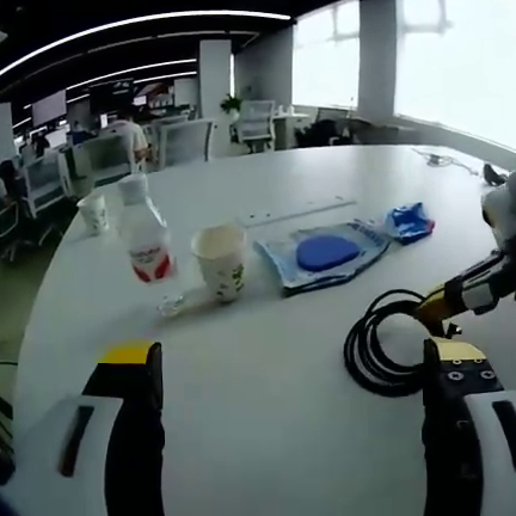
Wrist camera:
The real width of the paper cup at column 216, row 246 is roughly 5.3 centimetres.
